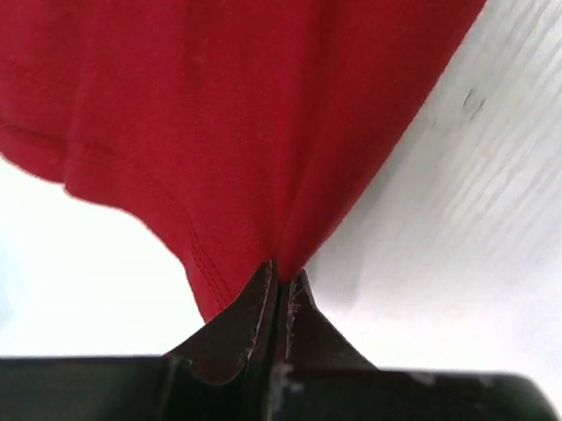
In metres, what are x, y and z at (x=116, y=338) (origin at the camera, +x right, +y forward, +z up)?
(-0.094, 0.264, -0.074)

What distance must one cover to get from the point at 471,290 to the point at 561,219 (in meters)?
0.042

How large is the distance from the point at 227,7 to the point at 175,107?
0.132 feet

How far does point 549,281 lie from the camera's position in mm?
157

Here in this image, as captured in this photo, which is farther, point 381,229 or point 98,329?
point 98,329

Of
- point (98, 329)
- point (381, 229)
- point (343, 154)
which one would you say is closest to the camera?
point (343, 154)

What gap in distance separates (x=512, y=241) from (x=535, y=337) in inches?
1.80

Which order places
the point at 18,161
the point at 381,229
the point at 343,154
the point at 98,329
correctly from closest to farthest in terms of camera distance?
1. the point at 343,154
2. the point at 381,229
3. the point at 18,161
4. the point at 98,329

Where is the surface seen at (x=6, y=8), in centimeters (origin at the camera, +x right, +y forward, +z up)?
(-9.7, 16.7, 7.1)

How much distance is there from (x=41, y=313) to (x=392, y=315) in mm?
208

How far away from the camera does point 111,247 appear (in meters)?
0.223

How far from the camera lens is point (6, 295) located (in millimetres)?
276

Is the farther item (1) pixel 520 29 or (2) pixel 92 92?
(2) pixel 92 92

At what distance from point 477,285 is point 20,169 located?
196 millimetres

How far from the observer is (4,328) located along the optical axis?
0.979ft

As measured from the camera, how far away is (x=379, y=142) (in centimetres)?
14.3

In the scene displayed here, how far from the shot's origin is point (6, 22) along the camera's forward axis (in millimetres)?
170

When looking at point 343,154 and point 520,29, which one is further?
point 343,154

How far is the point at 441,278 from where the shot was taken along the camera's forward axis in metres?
0.171

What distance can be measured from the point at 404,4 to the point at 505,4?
2.7 cm

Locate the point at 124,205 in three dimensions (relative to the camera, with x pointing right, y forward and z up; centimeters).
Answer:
(-6.6, 19.8, 0.2)

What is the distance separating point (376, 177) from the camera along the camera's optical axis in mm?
159

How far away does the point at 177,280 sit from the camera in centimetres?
22.0
